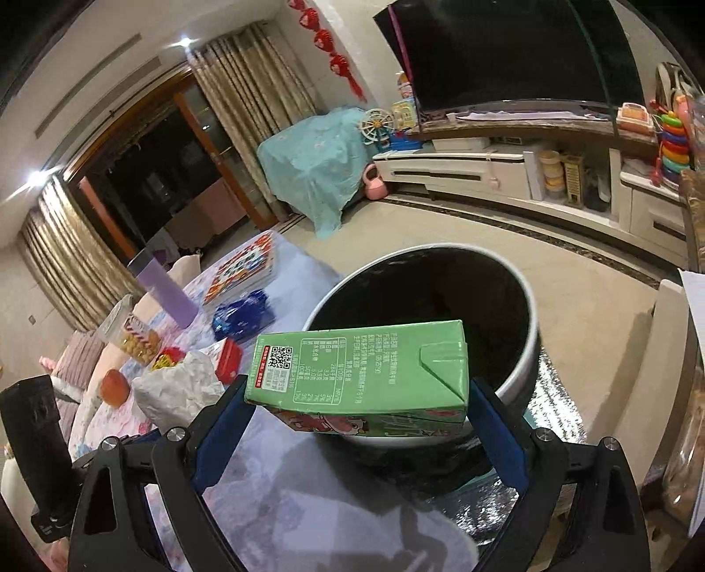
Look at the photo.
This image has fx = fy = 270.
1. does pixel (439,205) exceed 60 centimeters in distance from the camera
yes
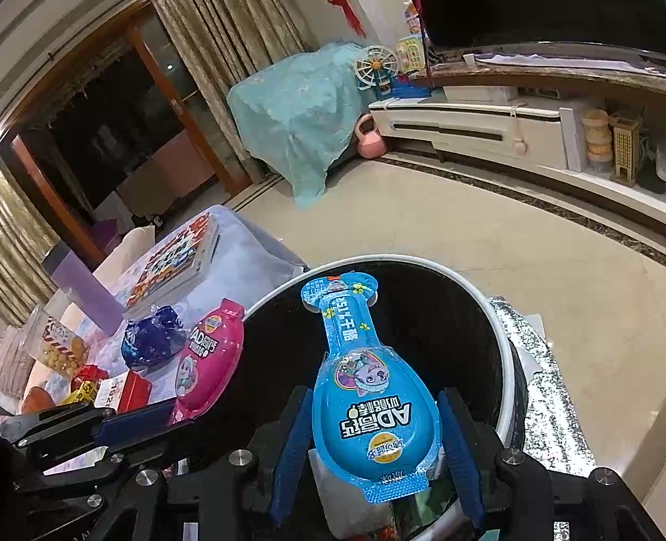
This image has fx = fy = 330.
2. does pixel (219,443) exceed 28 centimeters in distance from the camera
no
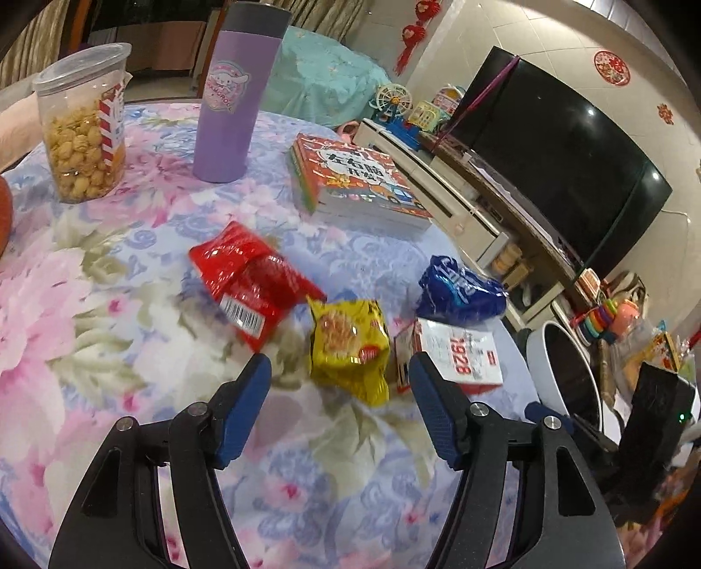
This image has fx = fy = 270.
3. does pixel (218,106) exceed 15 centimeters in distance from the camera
yes
